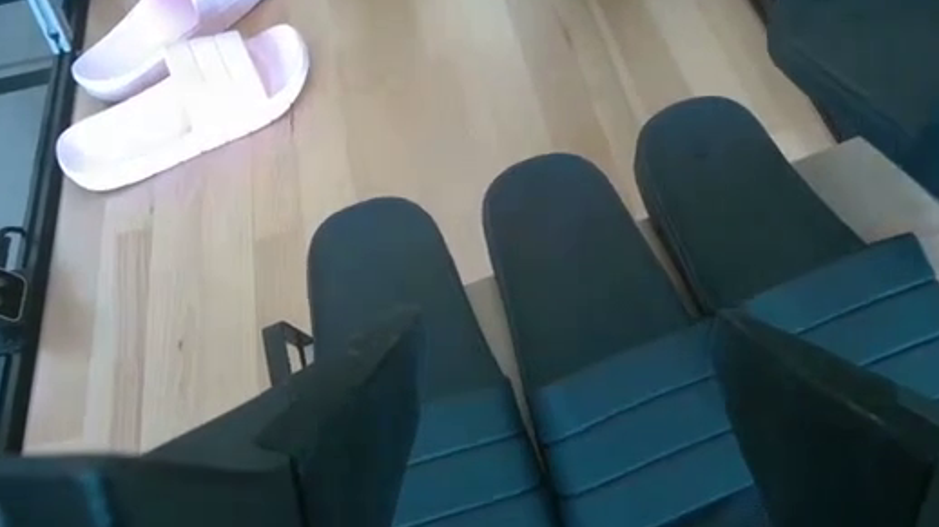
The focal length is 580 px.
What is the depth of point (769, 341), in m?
0.086
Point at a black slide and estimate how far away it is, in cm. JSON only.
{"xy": [475, 526], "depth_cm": 20.2}
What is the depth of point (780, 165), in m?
0.309
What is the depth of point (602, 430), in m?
0.227
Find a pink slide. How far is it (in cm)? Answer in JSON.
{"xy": [229, 87], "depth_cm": 54.8}
